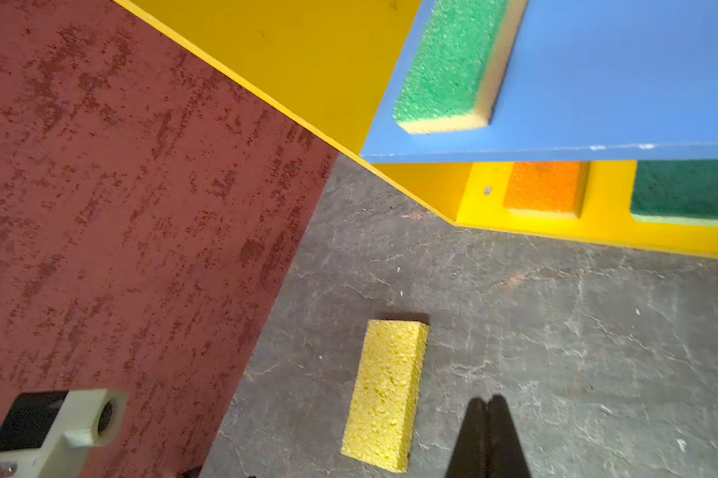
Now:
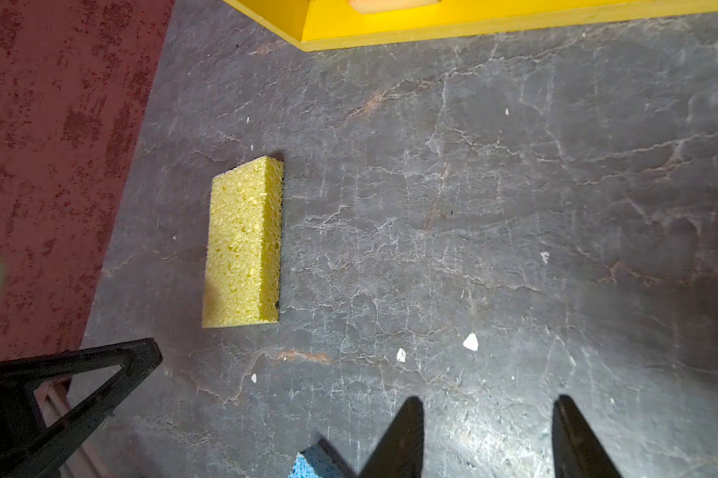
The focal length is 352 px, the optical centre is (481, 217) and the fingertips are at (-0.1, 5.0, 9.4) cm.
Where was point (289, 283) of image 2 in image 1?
[434, 421]
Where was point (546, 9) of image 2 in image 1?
[670, 245]
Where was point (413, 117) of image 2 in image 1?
[552, 298]
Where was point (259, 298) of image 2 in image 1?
[399, 450]
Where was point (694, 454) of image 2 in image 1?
out of view
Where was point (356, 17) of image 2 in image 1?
[505, 214]
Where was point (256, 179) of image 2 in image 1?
[409, 340]
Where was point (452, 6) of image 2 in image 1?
[590, 224]
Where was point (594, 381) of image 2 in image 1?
out of view
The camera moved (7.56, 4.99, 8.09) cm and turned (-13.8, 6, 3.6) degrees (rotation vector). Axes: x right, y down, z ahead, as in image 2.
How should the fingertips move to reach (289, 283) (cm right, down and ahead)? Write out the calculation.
Same point in image 1: (434, 421)
Lens distortion: small
Without the rotation = (434, 421) rotated by (13.8, -6, -3.6) degrees = (412, 326)
Disparity in x = 412 - 289 = 123 px
Pixels from centre = 412 - 481 = -69 px
Depth = (focal length * move right - pixels from centre * move ahead) / disparity = (352 * 7.56 - (-69) * 8.09) / 123 = (2661.12 - (-558.21)) / 123 = 3219.33 / 123 = 26.2 cm
Right of the camera ~ -14.3 cm
Down from the camera ~ 4.6 cm
Offset = (right, down, depth) - fingertips = (-14.3, 4.6, 26.2) - (-0.1, 5.0, 9.4) = (-14.2, -0.4, 16.8) cm
Between the fingers? no
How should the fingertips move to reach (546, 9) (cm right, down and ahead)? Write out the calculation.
Same point in image 1: (670, 245)
Lens distortion: small, but non-square pixels can throw off triangulation
Depth ~ 18.4 cm
Right of the camera ~ 3.4 cm
Down from the camera ~ -10.2 cm
Offset = (right, down, depth) - fingertips = (3.4, -10.2, 18.4) - (-0.1, 5.0, 9.4) = (3.5, -15.2, 9.0) cm
Between the fingers? no
